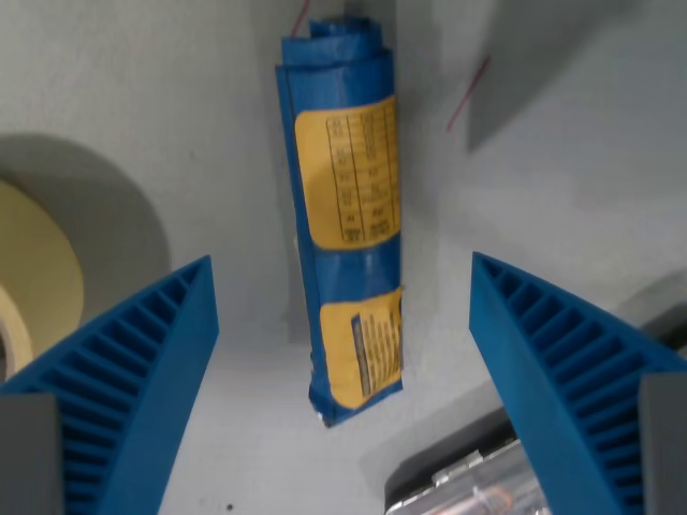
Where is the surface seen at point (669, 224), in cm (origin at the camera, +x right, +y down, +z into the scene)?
(12.6, -1.6, 25.7)

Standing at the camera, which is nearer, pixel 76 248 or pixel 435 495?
pixel 76 248

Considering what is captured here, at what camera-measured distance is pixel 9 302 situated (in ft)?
0.701

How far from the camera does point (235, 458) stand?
0.306m

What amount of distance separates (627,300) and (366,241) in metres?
0.120

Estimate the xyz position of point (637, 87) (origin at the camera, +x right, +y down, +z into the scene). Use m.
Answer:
(0.104, -0.063, 0.234)

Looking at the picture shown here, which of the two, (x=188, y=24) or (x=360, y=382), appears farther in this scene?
(x=360, y=382)

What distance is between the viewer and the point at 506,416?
295mm

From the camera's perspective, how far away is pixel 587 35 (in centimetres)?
22.7

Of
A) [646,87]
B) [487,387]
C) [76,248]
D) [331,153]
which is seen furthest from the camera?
[487,387]

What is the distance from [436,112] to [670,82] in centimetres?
8.3

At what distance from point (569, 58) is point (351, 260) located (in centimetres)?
10.4

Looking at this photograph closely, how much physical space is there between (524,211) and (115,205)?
0.159 meters

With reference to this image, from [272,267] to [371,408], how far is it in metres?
0.082

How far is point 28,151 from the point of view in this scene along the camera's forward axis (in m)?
0.243

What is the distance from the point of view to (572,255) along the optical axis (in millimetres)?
262

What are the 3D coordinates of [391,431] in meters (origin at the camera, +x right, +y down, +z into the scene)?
(0.020, 0.077, 0.300)

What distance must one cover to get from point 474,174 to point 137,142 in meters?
0.127

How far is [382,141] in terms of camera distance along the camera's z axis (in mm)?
212

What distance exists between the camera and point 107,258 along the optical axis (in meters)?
0.262

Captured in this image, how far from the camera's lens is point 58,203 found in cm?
25.2

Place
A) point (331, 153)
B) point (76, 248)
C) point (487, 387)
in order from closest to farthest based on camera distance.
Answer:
point (331, 153), point (76, 248), point (487, 387)

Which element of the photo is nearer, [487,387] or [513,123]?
[513,123]
